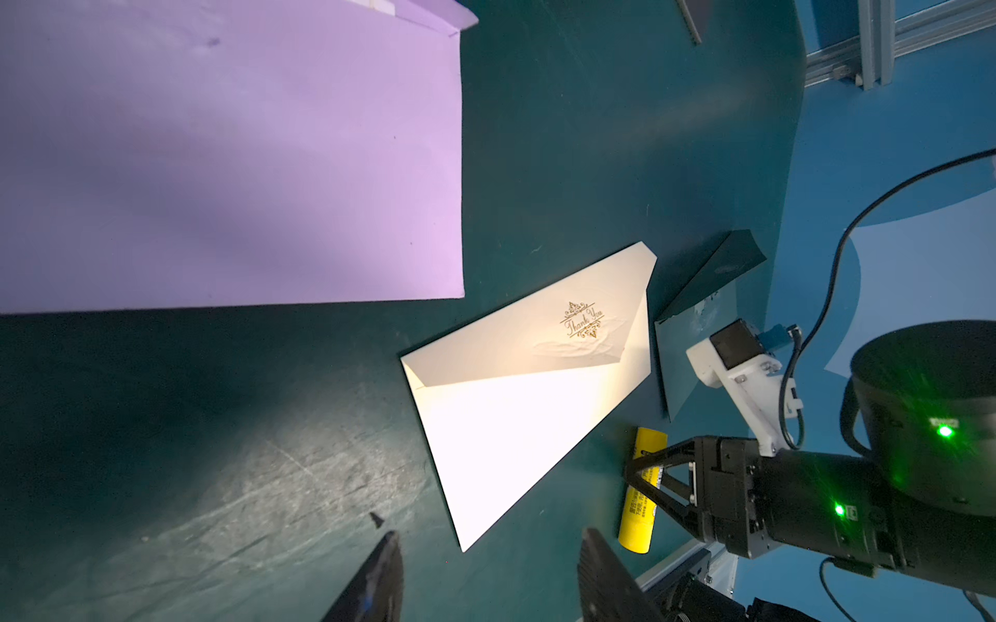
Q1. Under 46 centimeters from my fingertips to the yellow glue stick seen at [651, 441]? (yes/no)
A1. Yes

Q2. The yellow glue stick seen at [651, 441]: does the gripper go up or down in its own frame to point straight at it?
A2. down

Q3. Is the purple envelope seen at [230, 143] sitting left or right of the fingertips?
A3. left

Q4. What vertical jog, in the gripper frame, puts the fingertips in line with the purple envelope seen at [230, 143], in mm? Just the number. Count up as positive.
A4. 88

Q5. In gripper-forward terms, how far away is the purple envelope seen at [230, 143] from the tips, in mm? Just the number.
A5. 57

